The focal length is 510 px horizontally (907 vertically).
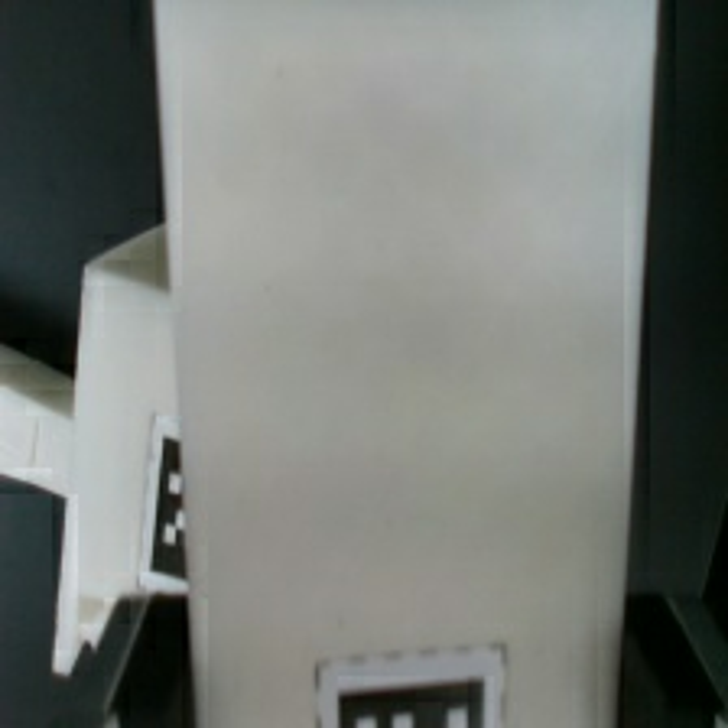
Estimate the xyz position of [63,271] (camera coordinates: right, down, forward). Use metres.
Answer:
(-0.141, -0.023, 0.238)

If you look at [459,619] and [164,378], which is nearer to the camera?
[459,619]

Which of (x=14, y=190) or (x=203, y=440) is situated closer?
(x=203, y=440)

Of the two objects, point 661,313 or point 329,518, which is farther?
point 661,313

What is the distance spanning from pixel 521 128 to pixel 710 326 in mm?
275

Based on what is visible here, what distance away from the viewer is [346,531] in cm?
7.0

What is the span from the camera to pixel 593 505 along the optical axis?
0.072m

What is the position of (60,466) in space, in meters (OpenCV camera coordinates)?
(-0.137, 0.027, 0.228)

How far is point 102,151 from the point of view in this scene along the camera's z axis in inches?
9.25

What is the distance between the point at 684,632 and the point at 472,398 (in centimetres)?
3.7

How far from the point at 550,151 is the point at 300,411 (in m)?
0.037

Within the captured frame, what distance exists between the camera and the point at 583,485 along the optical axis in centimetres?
7.2

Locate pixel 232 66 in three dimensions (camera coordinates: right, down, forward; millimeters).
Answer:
(-17, -20, 62)

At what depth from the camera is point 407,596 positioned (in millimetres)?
72

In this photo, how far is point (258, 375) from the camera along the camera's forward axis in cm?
6.7

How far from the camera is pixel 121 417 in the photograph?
13.6cm

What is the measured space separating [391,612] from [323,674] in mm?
11

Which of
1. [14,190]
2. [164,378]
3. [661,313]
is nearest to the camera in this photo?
[164,378]

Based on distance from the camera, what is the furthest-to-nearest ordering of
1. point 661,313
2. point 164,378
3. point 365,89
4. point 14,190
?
1. point 661,313
2. point 14,190
3. point 164,378
4. point 365,89

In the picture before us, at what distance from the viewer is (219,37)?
62 millimetres

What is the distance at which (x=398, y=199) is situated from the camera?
0.214 feet

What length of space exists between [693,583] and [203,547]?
31.8 centimetres
